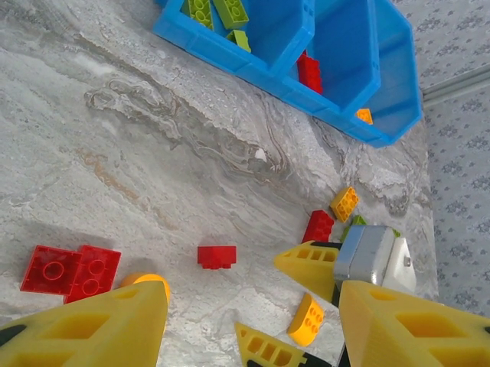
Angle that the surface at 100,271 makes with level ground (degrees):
2°
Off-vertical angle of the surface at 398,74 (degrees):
2°
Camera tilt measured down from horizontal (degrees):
51°
